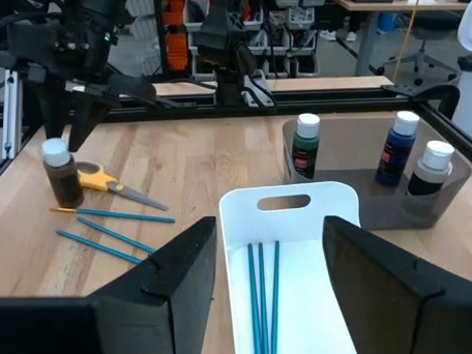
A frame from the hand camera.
[request] Would rotating the camera to the right push the white tray at <314, 334> further from the centre of view?
a. yes
b. no
[reply] b. no
[request] Would a gripper entering from the right border of the photo reach the white tray at <314, 334> sooner than one entering from the left border?
a. yes
b. no
[reply] a. yes
[request] Suppose a fan blew on the bottle at <59, 159> from the side that faces the centre of the picture. Which way would it get pushed, right or left?
a. left
b. right
[reply] a. left
